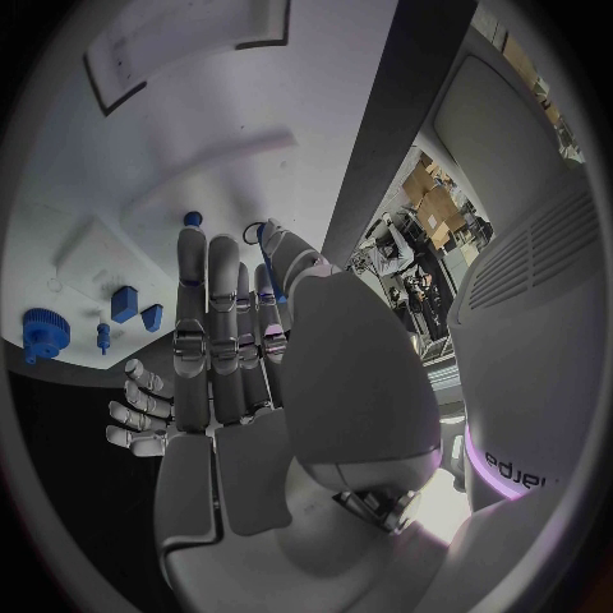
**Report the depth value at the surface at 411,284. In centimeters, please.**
I'd say 221.1 cm.

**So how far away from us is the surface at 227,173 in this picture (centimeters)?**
It's 7.9 cm away.

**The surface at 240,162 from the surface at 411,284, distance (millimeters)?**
Roughly 2687 mm.

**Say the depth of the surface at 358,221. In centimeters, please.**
Looks like 21.2 cm.

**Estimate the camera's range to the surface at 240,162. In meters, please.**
About 0.078 m from the camera.

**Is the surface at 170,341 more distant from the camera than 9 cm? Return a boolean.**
True

